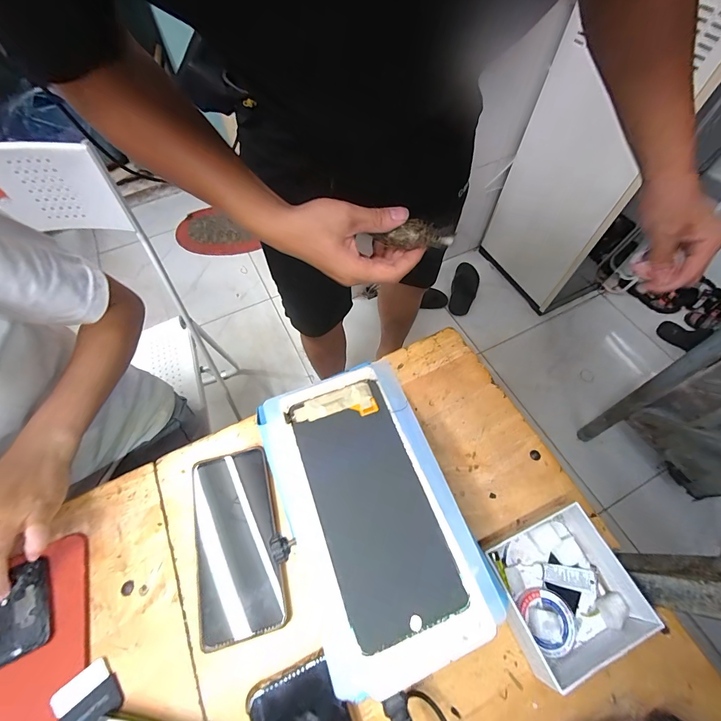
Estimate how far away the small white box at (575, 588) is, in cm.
30.1
